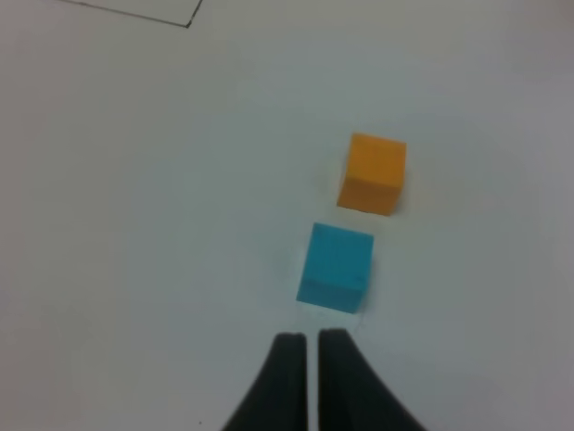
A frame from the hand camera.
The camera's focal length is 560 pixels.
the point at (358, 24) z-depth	0.539 m
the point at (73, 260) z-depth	0.369 m
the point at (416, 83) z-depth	0.500 m
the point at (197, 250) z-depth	0.382 m
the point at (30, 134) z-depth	0.425 m
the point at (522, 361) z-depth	0.359 m
